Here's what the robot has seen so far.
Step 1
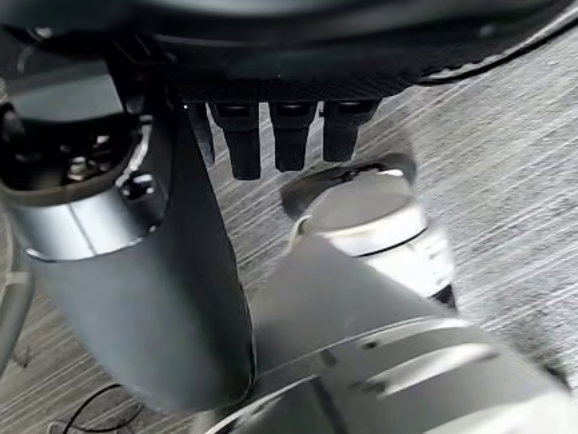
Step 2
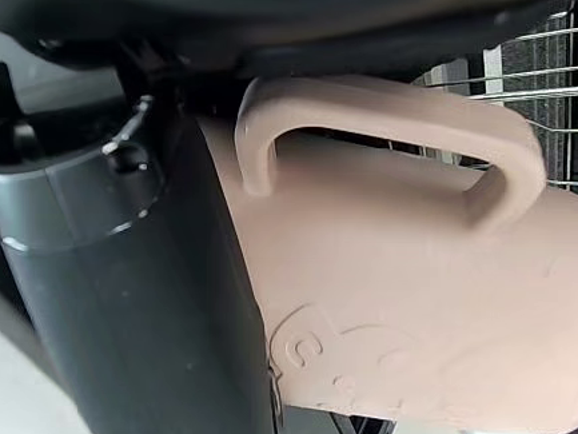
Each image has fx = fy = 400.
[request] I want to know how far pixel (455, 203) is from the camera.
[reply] 11.2 cm
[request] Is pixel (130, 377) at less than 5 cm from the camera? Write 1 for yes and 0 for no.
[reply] 0
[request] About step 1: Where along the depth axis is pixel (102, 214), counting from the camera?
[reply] 6.0 cm
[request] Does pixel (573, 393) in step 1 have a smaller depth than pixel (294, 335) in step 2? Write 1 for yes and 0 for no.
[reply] 0
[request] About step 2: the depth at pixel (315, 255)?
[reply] 10.6 cm
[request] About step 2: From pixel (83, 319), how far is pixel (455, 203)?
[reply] 9.4 cm
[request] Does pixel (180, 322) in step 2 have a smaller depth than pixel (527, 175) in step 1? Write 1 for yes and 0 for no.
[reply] 1
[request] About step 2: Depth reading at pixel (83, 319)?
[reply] 6.0 cm
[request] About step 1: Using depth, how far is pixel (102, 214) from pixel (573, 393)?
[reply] 68.8 cm
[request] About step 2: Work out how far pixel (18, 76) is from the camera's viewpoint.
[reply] 5.3 cm
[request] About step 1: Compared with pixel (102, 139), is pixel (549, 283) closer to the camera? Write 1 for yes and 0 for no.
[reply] 0
